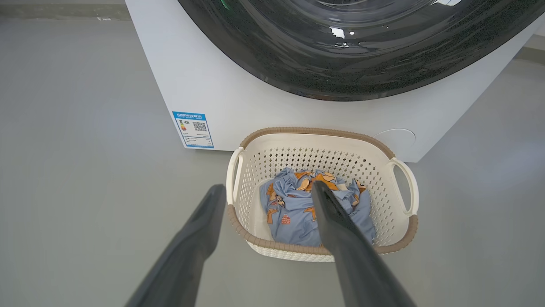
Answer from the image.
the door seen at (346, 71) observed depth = 12 inches
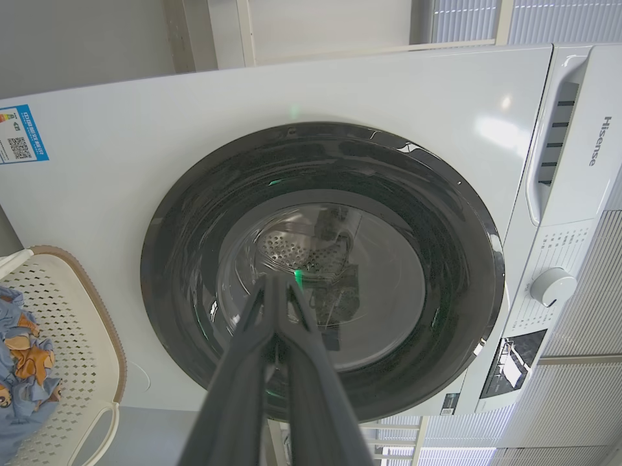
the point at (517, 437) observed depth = 74 inches
